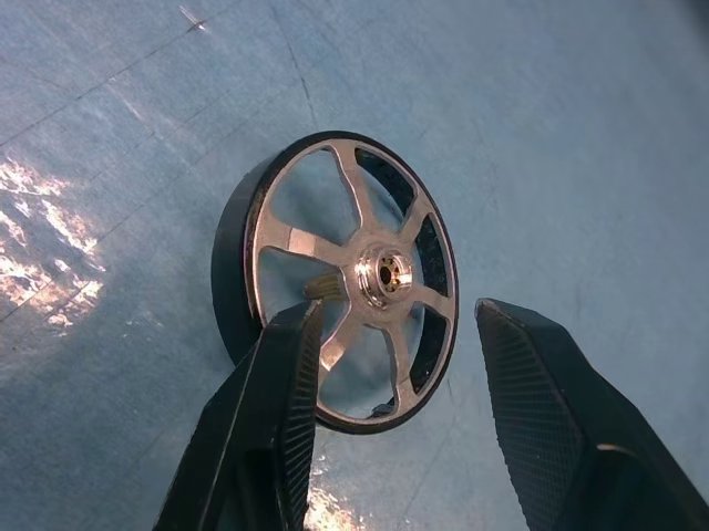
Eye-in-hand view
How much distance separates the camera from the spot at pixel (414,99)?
18.9 cm
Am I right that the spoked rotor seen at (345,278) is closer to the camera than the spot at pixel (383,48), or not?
yes
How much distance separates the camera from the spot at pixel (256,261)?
10.8 cm
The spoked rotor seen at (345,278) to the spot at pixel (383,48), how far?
11.5 cm
